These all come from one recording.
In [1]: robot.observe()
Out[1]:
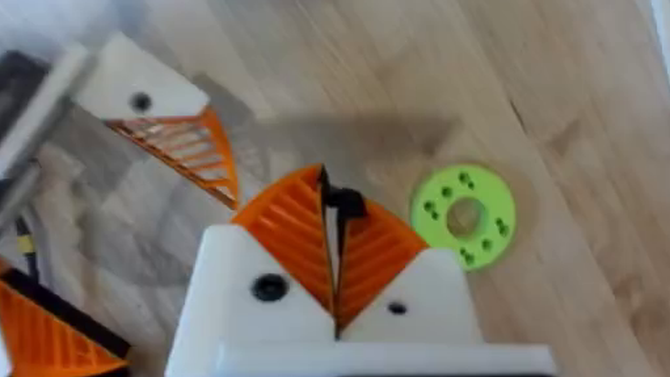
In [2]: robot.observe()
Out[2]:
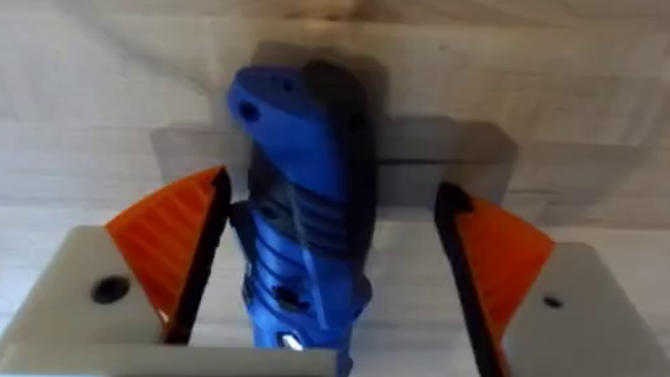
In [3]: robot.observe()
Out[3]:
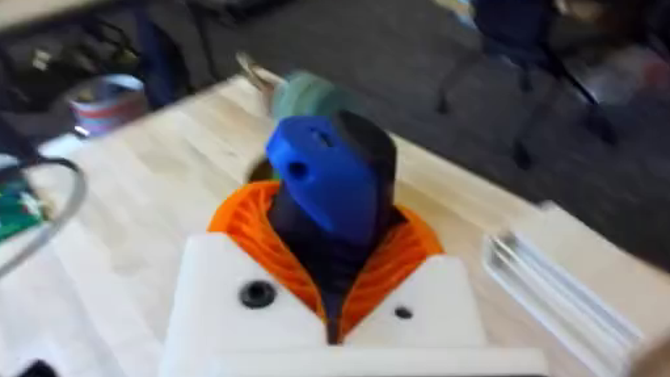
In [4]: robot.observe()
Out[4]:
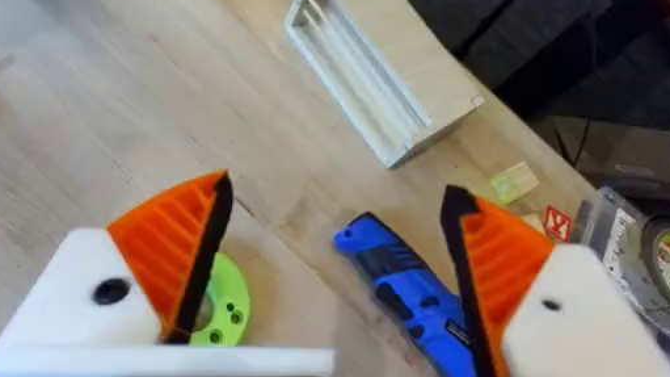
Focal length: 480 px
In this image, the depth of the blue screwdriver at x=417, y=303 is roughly 38.5cm.
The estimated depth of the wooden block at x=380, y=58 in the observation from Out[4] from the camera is 45.1cm.
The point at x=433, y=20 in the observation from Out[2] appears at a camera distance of 16.0cm.
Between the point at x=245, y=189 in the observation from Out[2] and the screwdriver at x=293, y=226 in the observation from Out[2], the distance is 4.0cm.
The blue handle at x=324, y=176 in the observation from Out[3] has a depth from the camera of 15.9cm.
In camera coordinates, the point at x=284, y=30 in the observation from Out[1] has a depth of 39.1cm.
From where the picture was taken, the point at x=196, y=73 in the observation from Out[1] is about 39.1cm away.
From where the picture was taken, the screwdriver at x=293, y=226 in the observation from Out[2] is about 18.5cm away.
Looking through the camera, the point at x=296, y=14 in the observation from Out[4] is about 46.0cm away.
